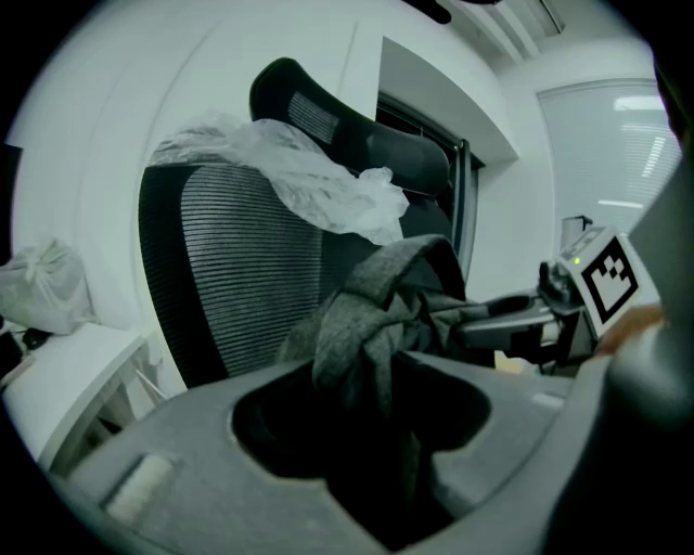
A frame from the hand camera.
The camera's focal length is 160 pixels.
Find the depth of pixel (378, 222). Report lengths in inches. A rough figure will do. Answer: Somewhere near 8 in.
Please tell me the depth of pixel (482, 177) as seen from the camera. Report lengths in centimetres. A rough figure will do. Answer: It's roughly 96 cm from the lens.
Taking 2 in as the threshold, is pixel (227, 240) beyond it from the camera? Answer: yep
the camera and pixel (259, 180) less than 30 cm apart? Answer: yep
